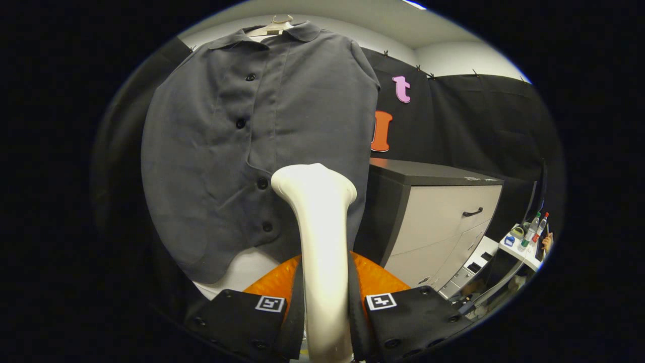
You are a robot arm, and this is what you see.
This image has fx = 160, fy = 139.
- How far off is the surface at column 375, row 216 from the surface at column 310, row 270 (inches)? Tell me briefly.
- 9.1 inches or so.
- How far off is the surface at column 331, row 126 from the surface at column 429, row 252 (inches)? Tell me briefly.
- 16.4 inches or so.
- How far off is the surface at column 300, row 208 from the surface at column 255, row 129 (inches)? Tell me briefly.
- 6.7 inches or so.
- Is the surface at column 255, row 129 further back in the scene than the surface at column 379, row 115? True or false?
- False
